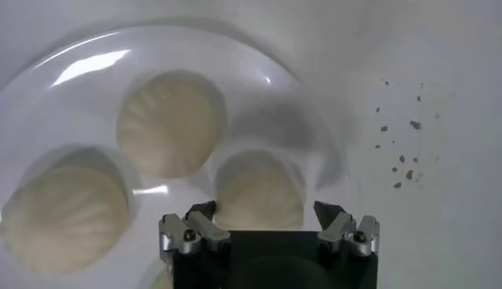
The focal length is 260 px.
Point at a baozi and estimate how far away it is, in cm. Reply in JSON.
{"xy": [65, 216], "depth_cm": 17.1}
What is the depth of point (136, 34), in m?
0.205
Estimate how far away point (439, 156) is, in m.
0.295
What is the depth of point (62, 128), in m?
0.205
